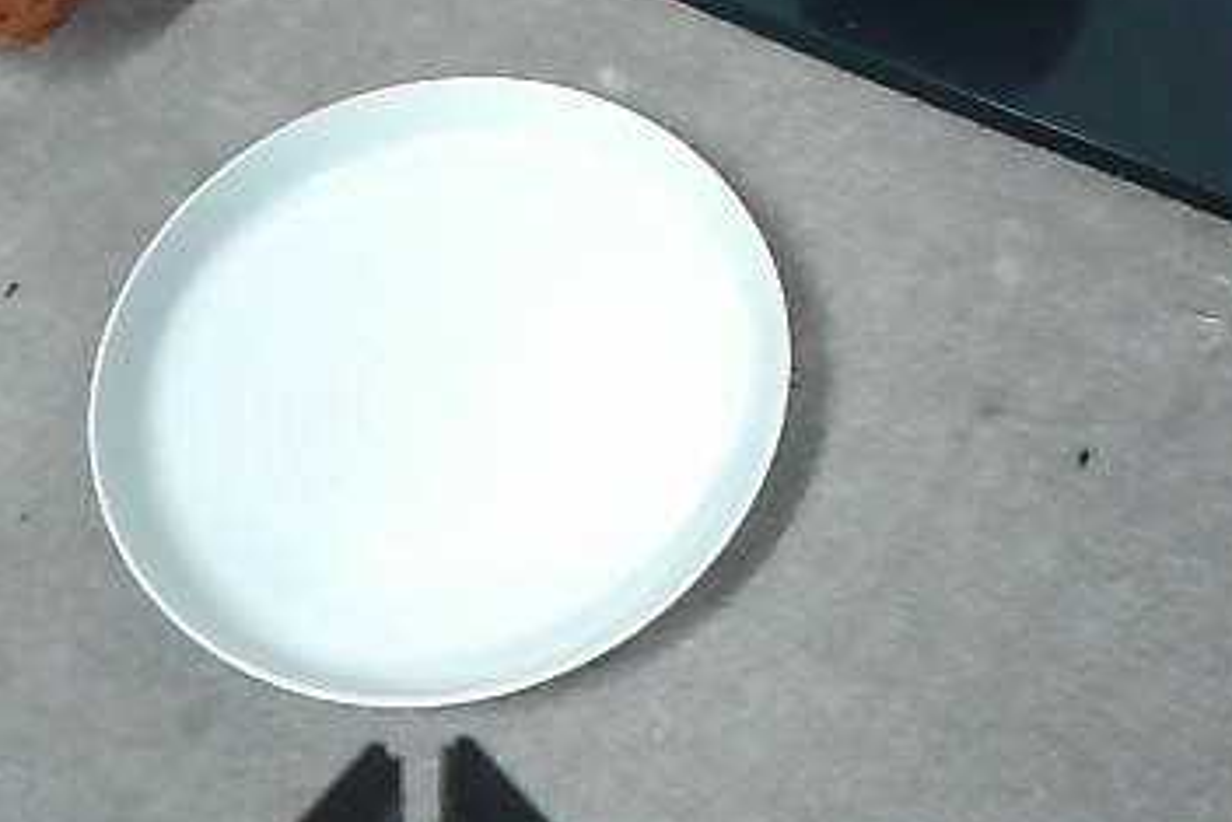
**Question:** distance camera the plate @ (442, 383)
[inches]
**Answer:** 16.6 inches.

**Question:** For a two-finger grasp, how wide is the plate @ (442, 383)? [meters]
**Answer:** 0.184 meters.

